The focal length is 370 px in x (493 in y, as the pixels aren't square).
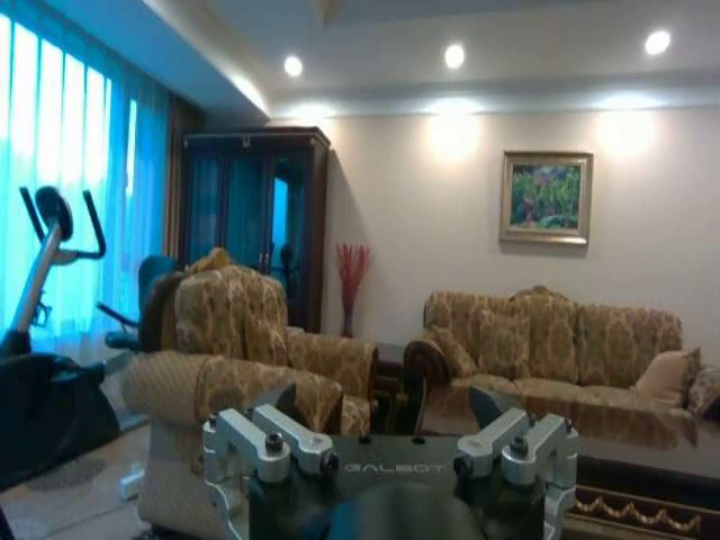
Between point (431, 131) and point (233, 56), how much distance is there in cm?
201.1

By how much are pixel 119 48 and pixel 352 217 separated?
239.0cm

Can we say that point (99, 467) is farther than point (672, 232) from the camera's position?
No

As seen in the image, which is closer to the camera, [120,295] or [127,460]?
[127,460]

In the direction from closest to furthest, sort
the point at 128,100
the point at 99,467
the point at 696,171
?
the point at 99,467 → the point at 696,171 → the point at 128,100

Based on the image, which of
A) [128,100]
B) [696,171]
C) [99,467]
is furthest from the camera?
[128,100]

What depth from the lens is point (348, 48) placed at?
10.862ft

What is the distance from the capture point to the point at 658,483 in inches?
55.56

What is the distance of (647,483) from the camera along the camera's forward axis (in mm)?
1423

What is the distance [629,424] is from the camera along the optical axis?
1918 millimetres

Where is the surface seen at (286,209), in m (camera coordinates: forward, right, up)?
(3.741, -0.808, 0.459)

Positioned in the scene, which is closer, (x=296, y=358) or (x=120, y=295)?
(x=296, y=358)

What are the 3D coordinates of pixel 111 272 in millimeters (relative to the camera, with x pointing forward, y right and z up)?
(3497, -2449, -29)

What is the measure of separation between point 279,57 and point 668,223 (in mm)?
3769

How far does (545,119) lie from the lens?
11.560ft

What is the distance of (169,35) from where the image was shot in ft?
9.450

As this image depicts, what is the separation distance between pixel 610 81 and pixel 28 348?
15.394 ft

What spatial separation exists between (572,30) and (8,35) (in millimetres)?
4173

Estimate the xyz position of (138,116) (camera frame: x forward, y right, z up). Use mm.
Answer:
(3647, -2276, 1150)

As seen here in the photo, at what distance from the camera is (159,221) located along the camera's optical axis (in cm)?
394.1

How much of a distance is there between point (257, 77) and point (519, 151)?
274.7 centimetres

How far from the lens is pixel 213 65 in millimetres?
3249

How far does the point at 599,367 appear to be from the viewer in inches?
118.30
